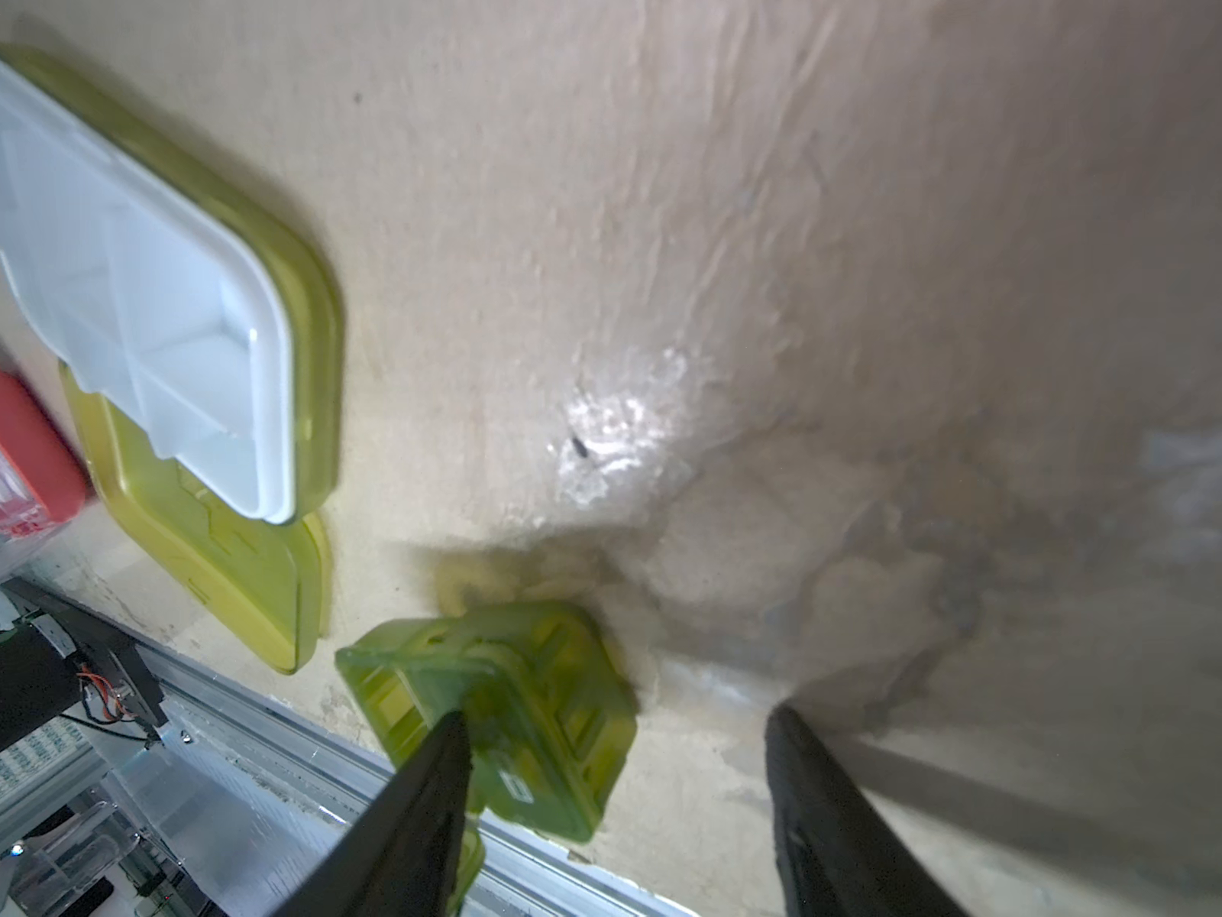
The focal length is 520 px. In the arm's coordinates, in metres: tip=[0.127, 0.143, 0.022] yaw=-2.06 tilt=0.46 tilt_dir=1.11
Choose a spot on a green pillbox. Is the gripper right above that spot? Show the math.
Green pillbox: at (523, 708)
Where the gripper would land: (656, 682)
Error right in the image ≈ -0.018 m
Error up in the image ≈ 0.008 m (measured parallel to the ground, though from here the point appears below the landing spot)
Image right, in the arm's axes = (cos(yaw), sin(yaw)) = (cos(-2.06), sin(-2.06)) = (-0.470, -0.883)
Image up, in the arm's axes = (-sin(yaw), cos(yaw)) = (0.883, -0.470)
Move = error right × image right + error up × image up = -0.018 × (-0.470, -0.883) + 0.008 × (0.883, -0.470) = (0.016, 0.012) m
Target = tip + move = (0.127, 0.143) + (0.016, 0.012) = (0.143, 0.155) m
Distance to move = √(0.016² + 0.012²) = 0.02000 m
Lined up (within 0.02 m)? 0.02000 ≥ 0.02, so no
